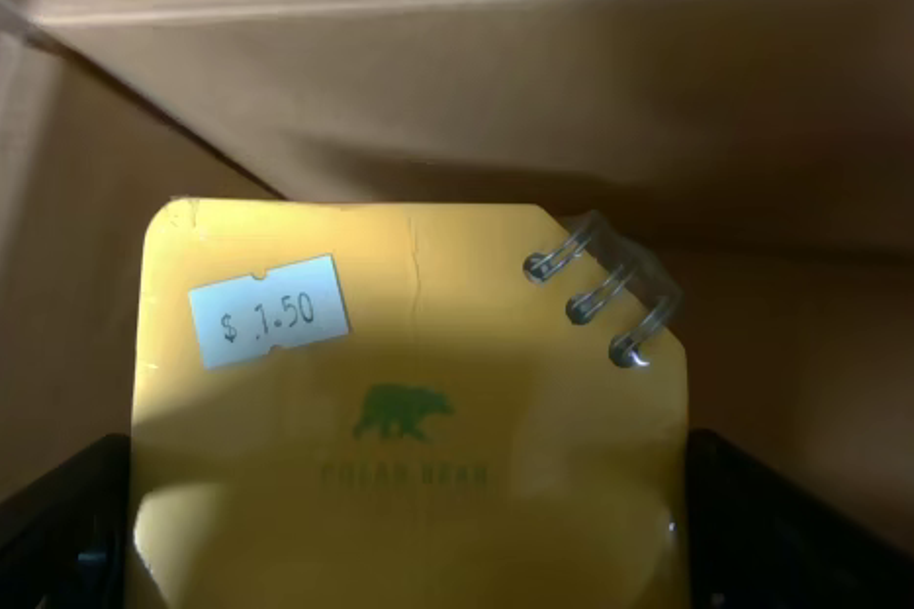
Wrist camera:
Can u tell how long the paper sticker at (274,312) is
~1.9 cm
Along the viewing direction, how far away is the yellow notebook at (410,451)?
~7.7 cm
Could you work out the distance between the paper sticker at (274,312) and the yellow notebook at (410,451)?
~2.4 cm
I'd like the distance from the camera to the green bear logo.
~7.8 cm
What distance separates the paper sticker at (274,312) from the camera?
~8.2 cm
